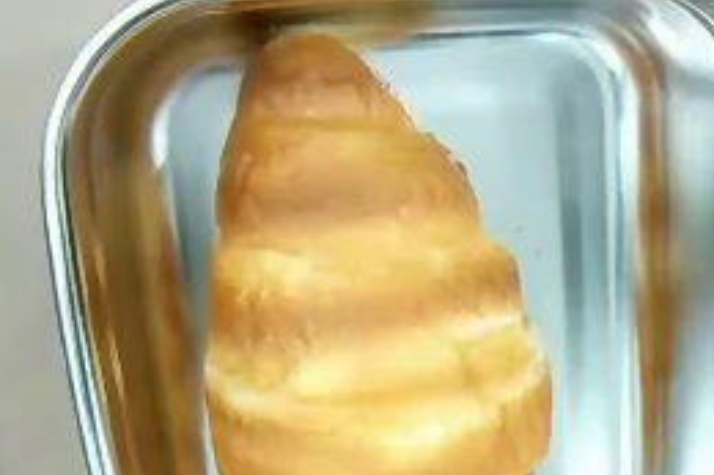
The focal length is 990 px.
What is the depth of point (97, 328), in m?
0.152
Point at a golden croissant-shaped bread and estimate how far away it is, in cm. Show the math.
Pixel: (380, 396)
Edge pixels: (207, 372), (547, 372)
Size in pixels = 547 − 207 = 340 px
Physical size ≈ 6.4 cm
Distance from the camera = focal length × physical size ÷ size in pixels = 990 × 6.4 ÷ 340 = 18.6 cm
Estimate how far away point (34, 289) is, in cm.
19.3
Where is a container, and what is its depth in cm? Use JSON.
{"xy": [619, 105], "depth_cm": 20.9}
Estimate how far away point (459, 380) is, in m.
0.177
